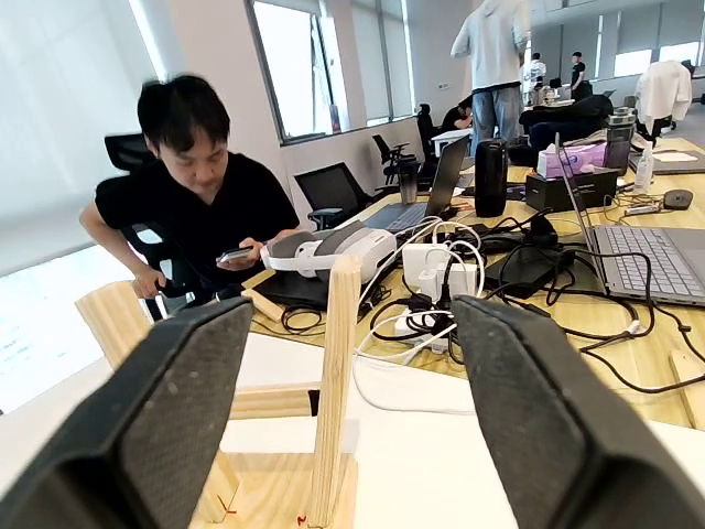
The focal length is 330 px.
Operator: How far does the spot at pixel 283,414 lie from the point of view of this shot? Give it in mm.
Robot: 262
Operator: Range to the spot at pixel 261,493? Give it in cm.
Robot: 30.1
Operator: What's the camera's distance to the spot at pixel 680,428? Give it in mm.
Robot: 319
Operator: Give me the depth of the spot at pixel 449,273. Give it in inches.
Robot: 20.7
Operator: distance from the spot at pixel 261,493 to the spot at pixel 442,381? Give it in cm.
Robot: 24.1
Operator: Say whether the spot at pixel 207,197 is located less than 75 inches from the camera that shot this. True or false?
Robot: True
